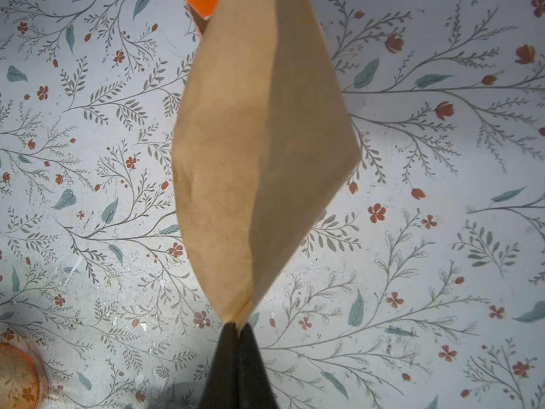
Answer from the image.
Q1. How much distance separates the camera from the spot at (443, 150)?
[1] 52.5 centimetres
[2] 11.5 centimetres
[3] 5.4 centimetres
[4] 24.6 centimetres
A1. 4

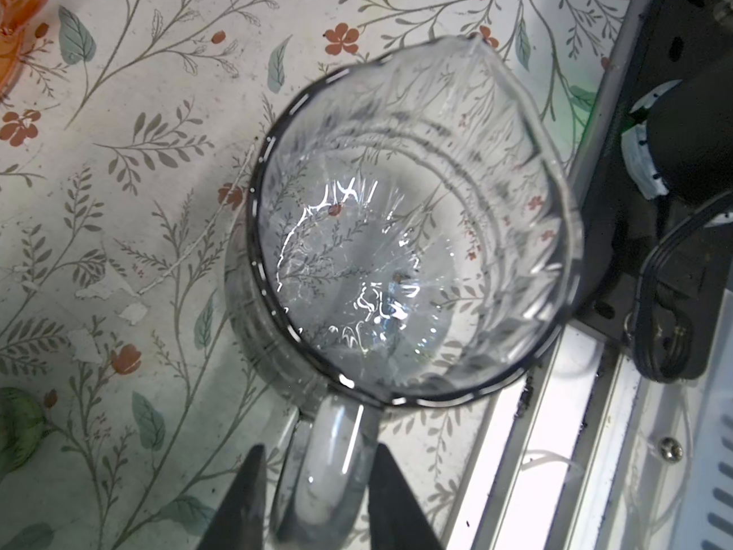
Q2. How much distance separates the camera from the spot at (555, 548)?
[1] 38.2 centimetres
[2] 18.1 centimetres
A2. 2

